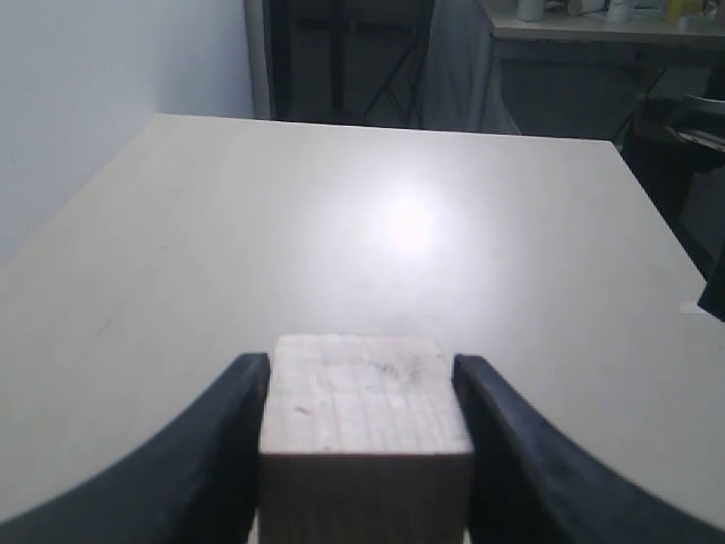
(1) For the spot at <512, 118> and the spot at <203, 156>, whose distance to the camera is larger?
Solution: the spot at <512, 118>
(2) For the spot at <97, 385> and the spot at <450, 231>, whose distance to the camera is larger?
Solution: the spot at <450, 231>
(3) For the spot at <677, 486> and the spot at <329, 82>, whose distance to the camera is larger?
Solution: the spot at <329, 82>
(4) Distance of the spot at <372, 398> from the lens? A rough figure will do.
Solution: approximately 95 mm
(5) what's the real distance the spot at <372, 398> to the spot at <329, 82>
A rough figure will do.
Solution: approximately 3076 mm
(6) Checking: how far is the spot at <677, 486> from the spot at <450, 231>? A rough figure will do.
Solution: approximately 327 mm
